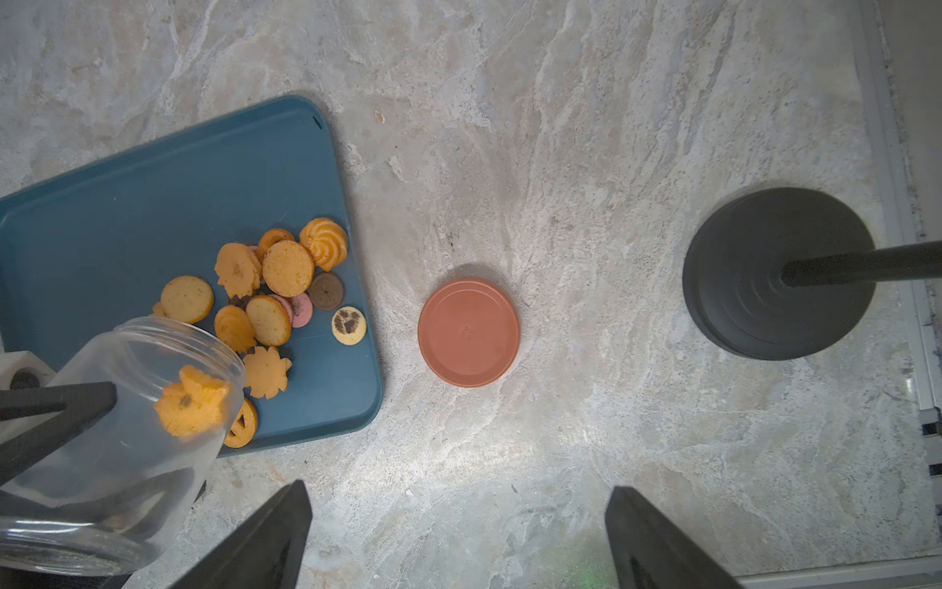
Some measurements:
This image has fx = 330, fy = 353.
If the blue tray near (132, 222) were pushed to the left in the image, would it end up nearer the photo's centre? No
Of the two upright gridlines in a rule-of-thirds overlay, which one, left or right, is closer to the jar near (96, 508)? Left
If a second camera were placed far out along the first camera's view direction, facing back at it, which object would it see as closer, the terracotta lid near (469, 324) or the jar near (96, 508)? The terracotta lid
Which side should I shove the blue tray near (132, 222) from, left or right, so it slides out of the frame across the closer side edge? Right
If image x increased to the left instead, would the x of the terracotta lid near (469, 324) minus the x of the jar near (96, 508) be positive or negative? Negative
